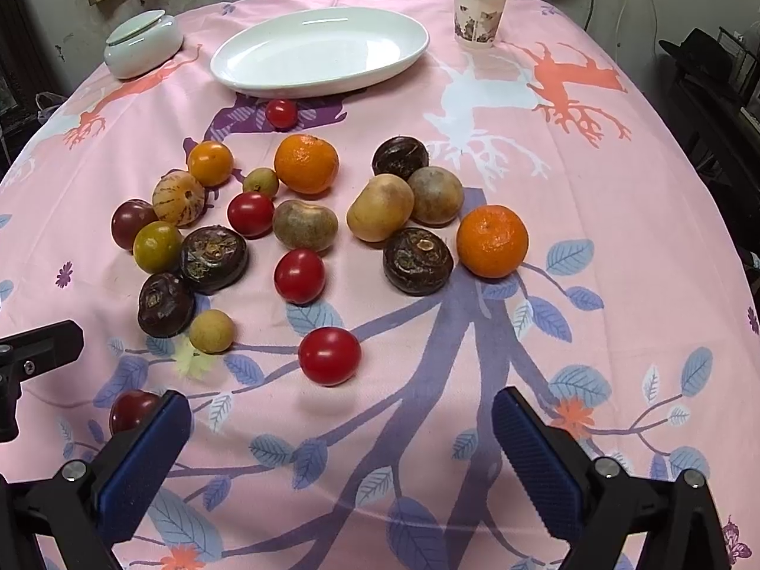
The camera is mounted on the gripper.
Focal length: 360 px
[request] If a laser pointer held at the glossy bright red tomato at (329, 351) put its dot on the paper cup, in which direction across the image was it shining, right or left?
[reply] right
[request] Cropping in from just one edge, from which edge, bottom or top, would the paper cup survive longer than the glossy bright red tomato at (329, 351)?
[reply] bottom
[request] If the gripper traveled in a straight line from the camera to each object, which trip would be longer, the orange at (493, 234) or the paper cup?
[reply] the paper cup
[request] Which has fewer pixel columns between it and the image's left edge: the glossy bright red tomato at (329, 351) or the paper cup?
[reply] the glossy bright red tomato
